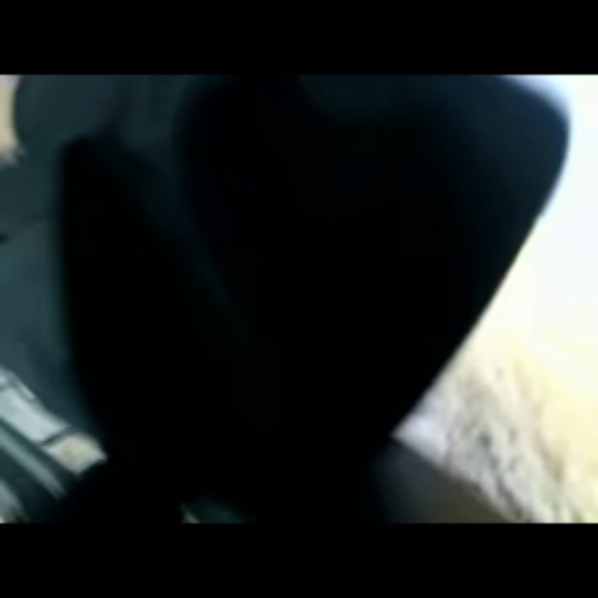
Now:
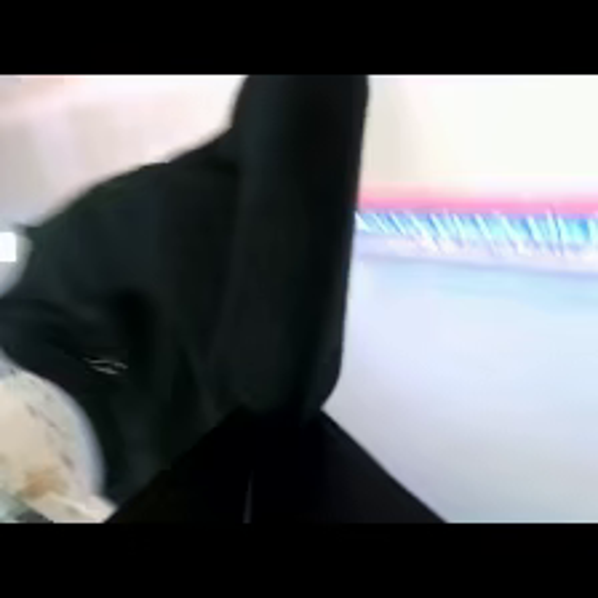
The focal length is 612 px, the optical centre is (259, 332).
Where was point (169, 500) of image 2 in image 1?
on the gripper
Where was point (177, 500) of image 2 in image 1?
on the gripper
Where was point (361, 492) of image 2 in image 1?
on the gripper
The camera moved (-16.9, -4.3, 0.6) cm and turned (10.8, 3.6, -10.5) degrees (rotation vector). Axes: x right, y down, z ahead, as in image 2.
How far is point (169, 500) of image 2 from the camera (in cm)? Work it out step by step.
In image 1: it moves with the camera, so can't triangulate
Depth ≈ 12.8 cm
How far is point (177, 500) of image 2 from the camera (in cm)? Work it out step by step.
In image 1: it moves with the camera, so can't triangulate
Depth ≈ 12.8 cm
